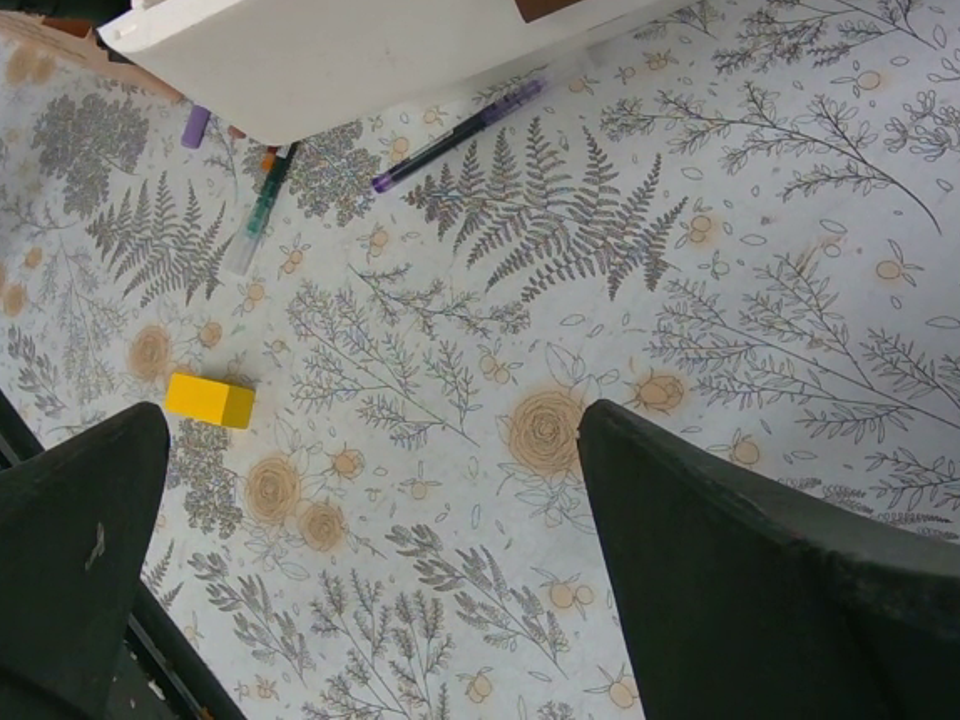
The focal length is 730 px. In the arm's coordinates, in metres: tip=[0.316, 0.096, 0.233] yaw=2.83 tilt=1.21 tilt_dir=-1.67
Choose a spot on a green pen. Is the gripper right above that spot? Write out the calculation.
Green pen: at (258, 218)
Where the gripper would land: (614, 480)
Offset right in the picture ≈ -0.213 m
Offset up in the picture ≈ 0.179 m
Picture right, in the arm's axes = (cos(yaw), sin(yaw)) = (cos(2.83), sin(2.83)) = (-0.952, 0.307)
Picture up, in the arm's axes = (-sin(yaw), cos(yaw)) = (-0.307, -0.952)
Move = offset right · picture right + offset up · picture up = -0.213 · (-0.952, 0.307) + 0.179 · (-0.307, -0.952) = (0.148, -0.236) m
Target = tip + move = (0.316, 0.096) + (0.148, -0.236) = (0.464, -0.140) m
Distance to move = √(0.148² + (-0.236)²) = 0.279 m
Lined up (within 0.02 m)? 0.279 ≥ 0.02, so no
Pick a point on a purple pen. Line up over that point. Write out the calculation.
Purple pen: at (500, 109)
Where the gripper would land: (614, 480)
Offset right in the picture ≈ -0.042 m
Offset up in the picture ≈ 0.207 m
Picture right, in the arm's axes = (cos(yaw), sin(yaw)) = (cos(2.83), sin(2.83)) = (-0.952, 0.307)
Picture up, in the arm's axes = (-sin(yaw), cos(yaw)) = (-0.307, -0.952)
Move = offset right · picture right + offset up · picture up = -0.042 · (-0.952, 0.307) + 0.207 · (-0.307, -0.952) = (-0.024, -0.210) m
Target = tip + move = (0.316, 0.096) + (-0.024, -0.210) = (0.292, -0.114) m
Distance to move = √((-0.024)² + (-0.210)²) = 0.211 m
Lined up before moving (within 0.02 m)? 0.211 ≥ 0.02, so no
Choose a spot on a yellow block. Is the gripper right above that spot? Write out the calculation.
Yellow block: at (209, 401)
Where the gripper would land: (614, 480)
Offset right in the picture ≈ -0.230 m
Offset up in the picture ≈ 0.054 m
Picture right, in the arm's axes = (cos(yaw), sin(yaw)) = (cos(2.83), sin(2.83)) = (-0.952, 0.307)
Picture up, in the arm's axes = (-sin(yaw), cos(yaw)) = (-0.307, -0.952)
Move = offset right · picture right + offset up · picture up = -0.230 · (-0.952, 0.307) + 0.054 · (-0.307, -0.952) = (0.202, -0.122) m
Target = tip + move = (0.316, 0.096) + (0.202, -0.122) = (0.518, -0.026) m
Distance to move = √(0.202² + (-0.122)²) = 0.236 m
Lined up (within 0.02 m)? 0.236 ≥ 0.02, so no
